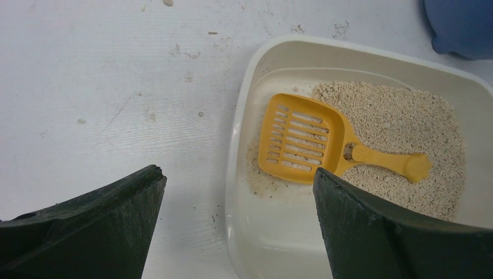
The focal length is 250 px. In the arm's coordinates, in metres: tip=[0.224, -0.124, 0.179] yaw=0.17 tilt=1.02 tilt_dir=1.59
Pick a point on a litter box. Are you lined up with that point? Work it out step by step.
Litter box: at (276, 247)
Going straight down, the gripper lands at: (209, 171)
Error right in the image ≈ 0.087 m
Error up in the image ≈ -0.096 m
Image right, in the arm's axes = (cos(yaw), sin(yaw)) = (cos(0.17), sin(0.17)) = (0.986, 0.169)
Image up, in the arm's axes = (-sin(yaw), cos(yaw)) = (-0.169, 0.986)
Move = error right × image right + error up × image up = 0.087 × (0.986, 0.169) + (-0.096) × (-0.169, 0.986) = (0.102, -0.080) m
New position = tip + move = (0.224, -0.124) + (0.102, -0.080) = (0.326, -0.204) m
Length of the move = √(0.102² + (-0.080)²) = 0.130 m
Lined up (within 0.02 m)? 0.130 ≥ 0.02, so no
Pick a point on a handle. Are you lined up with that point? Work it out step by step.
Handle: at (411, 165)
Going straight down, the gripper lands at: (209, 171)
Error right in the image ≈ 0.263 m
Error up in the image ≈ 0.010 m
Image right, in the arm's axes = (cos(yaw), sin(yaw)) = (cos(0.17), sin(0.17)) = (0.986, 0.169)
Image up, in the arm's axes = (-sin(yaw), cos(yaw)) = (-0.169, 0.986)
Move = error right × image right + error up × image up = 0.263 × (0.986, 0.169) + 0.010 × (-0.169, 0.986) = (0.258, 0.054) m
New position = tip + move = (0.224, -0.124) + (0.258, 0.054) = (0.482, -0.070) m
Length of the move = √(0.258² + 0.054²) = 0.264 m
Lined up (within 0.02 m)? 0.264 ≥ 0.02, so no
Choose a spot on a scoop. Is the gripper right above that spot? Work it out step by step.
Scoop: at (307, 133)
Going straight down, the gripper lands at: (209, 171)
Error right in the image ≈ 0.129 m
Error up in the image ≈ 0.053 m
Image right, in the arm's axes = (cos(yaw), sin(yaw)) = (cos(0.17), sin(0.17)) = (0.986, 0.169)
Image up, in the arm's axes = (-sin(yaw), cos(yaw)) = (-0.169, 0.986)
Move = error right × image right + error up × image up = 0.129 × (0.986, 0.169) + 0.053 × (-0.169, 0.986) = (0.118, 0.074) m
New position = tip + move = (0.224, -0.124) + (0.118, 0.074) = (0.342, -0.050) m
Length of the move = √(0.118² + 0.074²) = 0.139 m
Lined up (within 0.02 m)? 0.139 ≥ 0.02, so no
